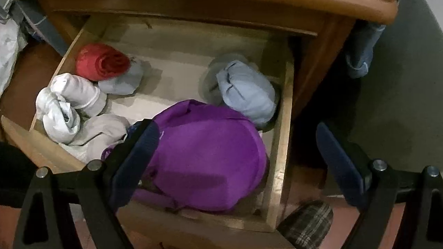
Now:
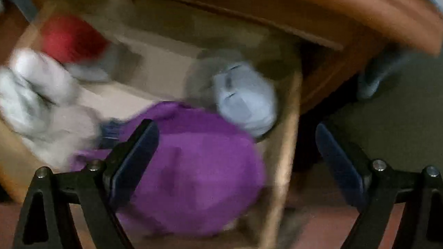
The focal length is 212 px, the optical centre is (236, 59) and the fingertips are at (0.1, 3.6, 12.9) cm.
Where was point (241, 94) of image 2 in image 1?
[237, 84]
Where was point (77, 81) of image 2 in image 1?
[107, 95]
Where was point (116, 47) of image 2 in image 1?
[139, 65]
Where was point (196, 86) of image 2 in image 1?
[207, 88]
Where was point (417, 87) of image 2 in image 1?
[409, 60]
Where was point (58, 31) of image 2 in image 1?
[88, 56]
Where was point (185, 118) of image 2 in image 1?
[196, 114]
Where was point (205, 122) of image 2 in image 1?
[212, 113]
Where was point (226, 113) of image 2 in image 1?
[229, 104]
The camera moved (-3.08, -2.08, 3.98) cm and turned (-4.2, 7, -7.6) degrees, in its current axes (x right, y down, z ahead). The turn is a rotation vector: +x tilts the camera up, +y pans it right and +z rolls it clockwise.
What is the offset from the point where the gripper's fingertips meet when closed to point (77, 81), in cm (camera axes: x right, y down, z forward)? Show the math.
Match in image 1: (107, 95)
Lens distortion: large, but it mostly cancels out here
Without the rotation = (107, 95) rotated by (4.2, -7, 7.6) degrees = (67, 61)
Disparity in y = 61 − 81 = -20 px
Pixels from centre = 61 − 59 = 2 px
Depth = (focal length × move down − pixels from centre × move ahead) / disparity = (212 × (-2.08) − 2 × 3.98) / (-20) = (-440.96 − 7.96) / (-20) = -448.92 / (-20) = 22.4 cm
Right of the camera ≈ -21.3 cm
Down from the camera ≈ 2.9 cm
Offset = (right, down, depth) − fingertips = (-21.3, 2.9, 22.4) − (0.1, 3.6, 12.9) = (-21.4, -0.7, 9.5) cm
Between the fingers? no
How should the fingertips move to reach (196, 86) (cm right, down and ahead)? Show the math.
Match in image 1: (207, 88)
Lens distortion: small
Without the rotation = (207, 88) rotated by (4.2, -7, 7.6) degrees = (178, 67)
Disparity in y = 67 − 86 = -19 px
Pixels from centre = 67 − 59 = 8 px
Depth = (focal length × move down − pixels from centre × move ahead) / disparity = (212 × (-2.08) − 8 × 3.98) / (-19) = (-440.96 − 31.84) / (-19) = -472.8 / (-19) = 24.9 cm
Right of the camera = (x − centre x) × depth / focal length = (196 − 236) × 24.9 / 212 = -4.7 cm
Down from the camera = (y − centre y) × depth / focal length = (86 − 59) × 24.9 / 212 = 3.2 cm
Offset = (right, down, depth) − fingertips = (-4.7, 3.2, 24.9) − (0.1, 3.6, 12.9) = (-4.8, -0.4, 12.0) cm
Between the fingers? no
